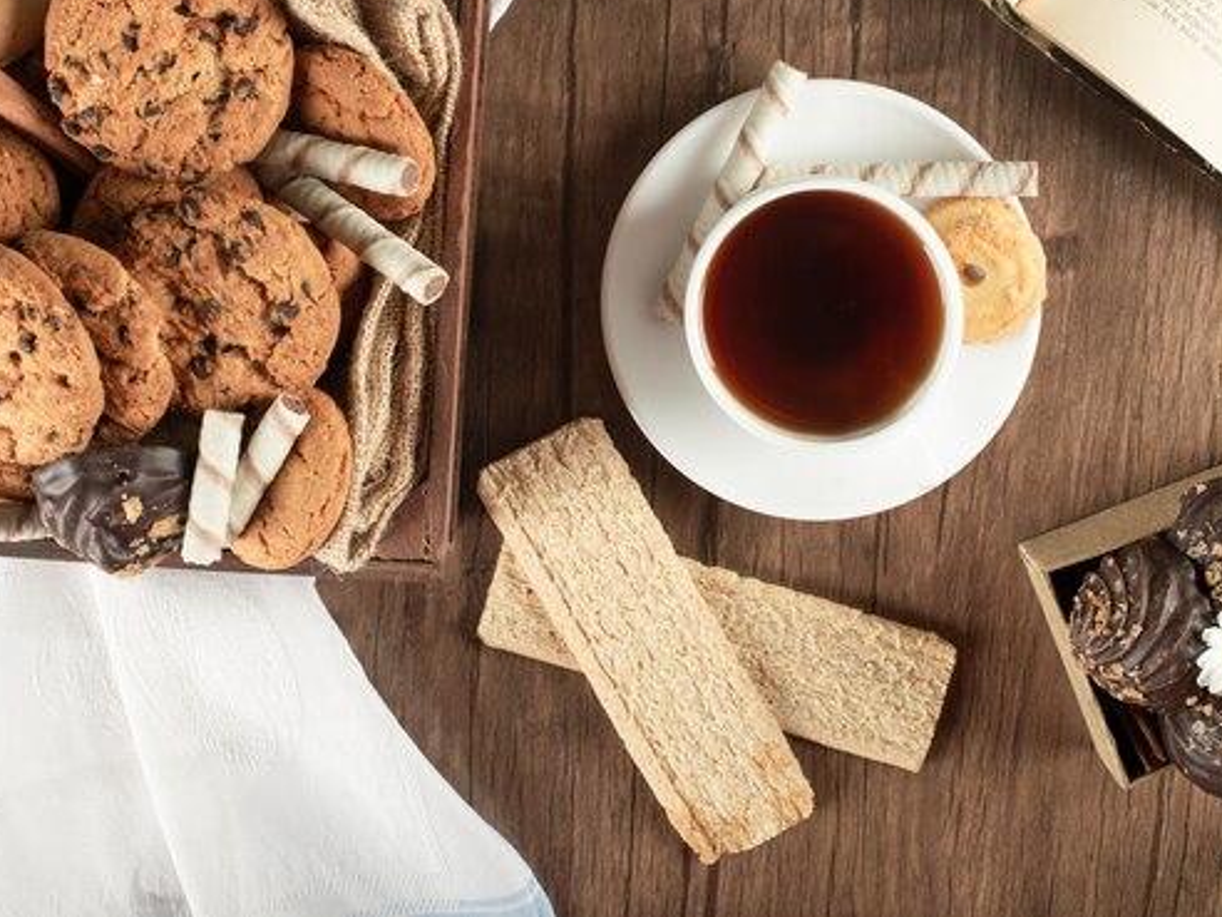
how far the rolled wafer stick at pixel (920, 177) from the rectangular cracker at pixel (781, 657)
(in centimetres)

18.2cm.

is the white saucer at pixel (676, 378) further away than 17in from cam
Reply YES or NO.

YES.

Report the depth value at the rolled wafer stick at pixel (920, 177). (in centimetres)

76.8cm.

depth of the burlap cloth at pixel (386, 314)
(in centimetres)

69.9cm.

